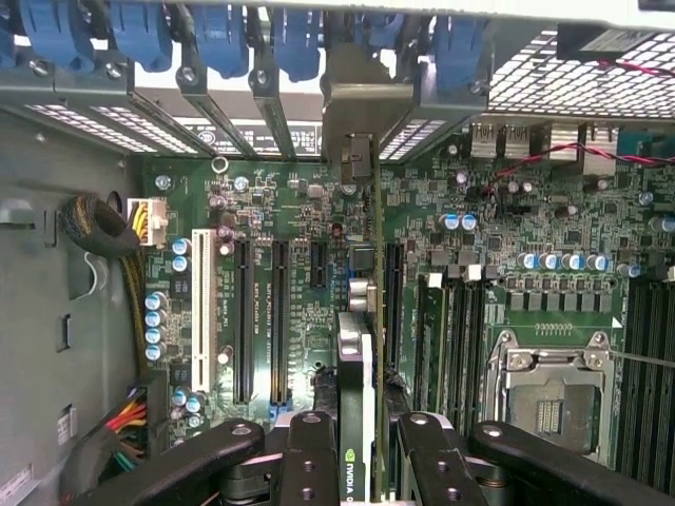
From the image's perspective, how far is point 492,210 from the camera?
0.232 m

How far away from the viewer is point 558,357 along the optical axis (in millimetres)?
235

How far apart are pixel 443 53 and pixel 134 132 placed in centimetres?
12.3

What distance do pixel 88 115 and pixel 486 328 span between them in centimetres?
21.4

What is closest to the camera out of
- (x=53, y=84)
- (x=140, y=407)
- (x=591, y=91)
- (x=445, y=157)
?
(x=53, y=84)

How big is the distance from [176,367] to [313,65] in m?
0.180

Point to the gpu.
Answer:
(355, 348)

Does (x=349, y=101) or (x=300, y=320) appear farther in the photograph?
(x=300, y=320)

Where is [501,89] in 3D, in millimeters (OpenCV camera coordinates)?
(64, -66, 161)

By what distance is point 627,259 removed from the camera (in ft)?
0.780

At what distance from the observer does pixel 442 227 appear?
0.231 meters

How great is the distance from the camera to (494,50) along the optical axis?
0.125m

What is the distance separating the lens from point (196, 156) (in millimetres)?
219

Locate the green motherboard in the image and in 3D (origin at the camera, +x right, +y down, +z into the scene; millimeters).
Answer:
(306, 244), at (-17, -8, 229)

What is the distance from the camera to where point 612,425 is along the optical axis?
0.244 meters

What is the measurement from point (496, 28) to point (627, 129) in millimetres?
140

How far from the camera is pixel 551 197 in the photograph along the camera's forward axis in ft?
0.761

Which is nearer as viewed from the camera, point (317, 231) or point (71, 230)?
point (71, 230)

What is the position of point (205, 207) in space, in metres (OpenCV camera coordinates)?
(-0.071, -0.028, 0.225)
